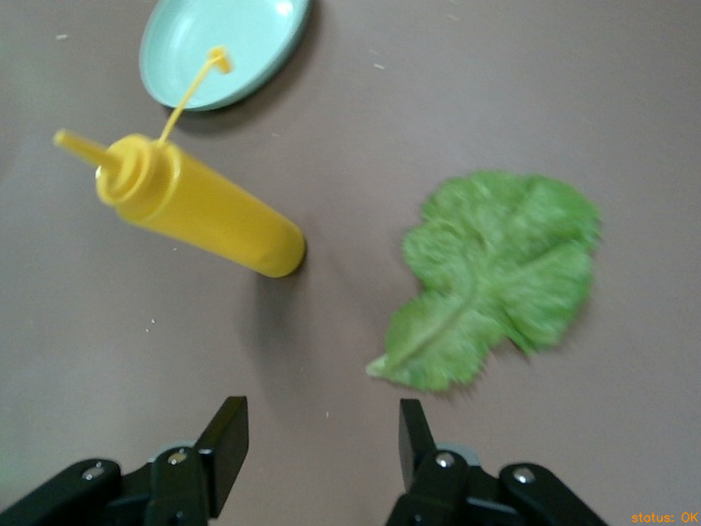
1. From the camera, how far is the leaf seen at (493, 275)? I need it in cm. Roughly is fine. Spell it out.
twenty-seven centimetres
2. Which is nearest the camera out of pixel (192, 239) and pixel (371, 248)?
pixel (192, 239)
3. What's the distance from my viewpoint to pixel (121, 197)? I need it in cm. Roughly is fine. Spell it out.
twenty-one centimetres
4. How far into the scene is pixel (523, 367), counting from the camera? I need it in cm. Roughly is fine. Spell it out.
twenty-six centimetres
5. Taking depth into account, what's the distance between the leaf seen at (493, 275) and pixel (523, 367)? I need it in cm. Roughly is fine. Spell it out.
six centimetres
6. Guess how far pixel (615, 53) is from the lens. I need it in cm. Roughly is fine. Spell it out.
twenty-eight centimetres
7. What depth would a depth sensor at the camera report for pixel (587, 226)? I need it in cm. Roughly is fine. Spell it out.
twenty-five centimetres
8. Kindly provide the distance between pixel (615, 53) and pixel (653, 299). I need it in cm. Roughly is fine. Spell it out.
seventeen centimetres
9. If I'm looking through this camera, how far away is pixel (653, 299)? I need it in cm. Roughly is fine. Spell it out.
twenty-four centimetres
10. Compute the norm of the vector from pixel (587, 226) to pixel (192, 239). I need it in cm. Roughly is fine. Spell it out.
twenty-four centimetres
